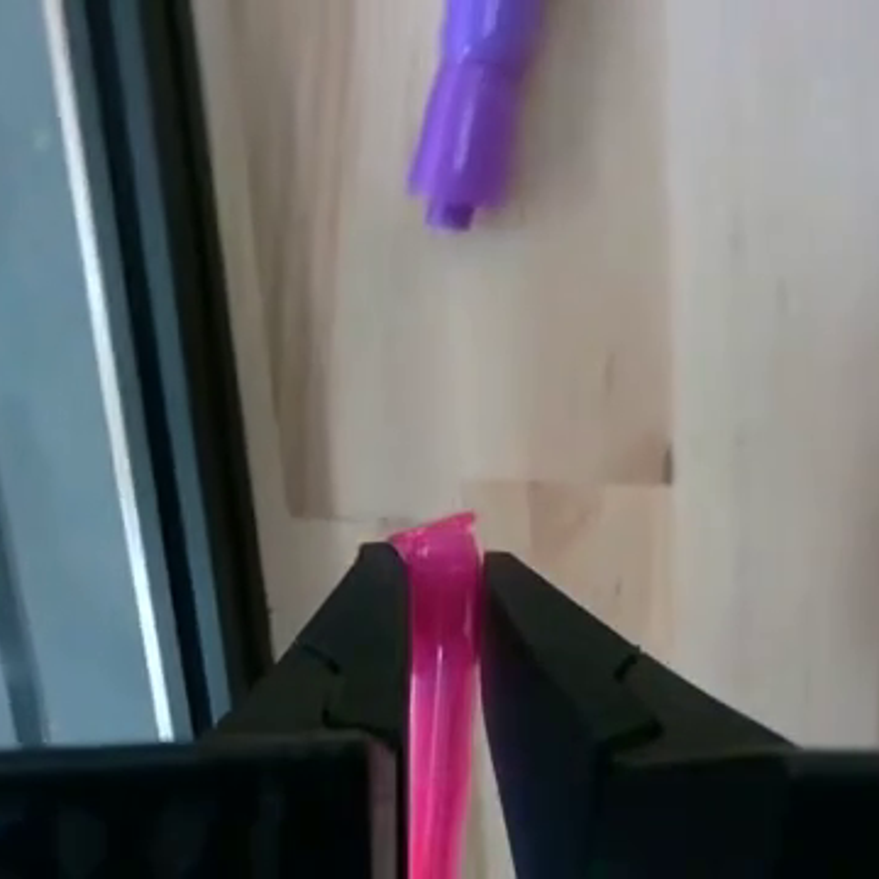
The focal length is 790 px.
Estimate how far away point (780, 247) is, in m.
0.14
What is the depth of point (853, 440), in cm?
14.0
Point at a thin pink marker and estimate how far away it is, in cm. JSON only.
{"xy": [435, 548], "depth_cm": 10.2}
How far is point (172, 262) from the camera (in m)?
0.17
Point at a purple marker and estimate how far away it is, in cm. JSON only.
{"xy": [457, 179], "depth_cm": 14.1}
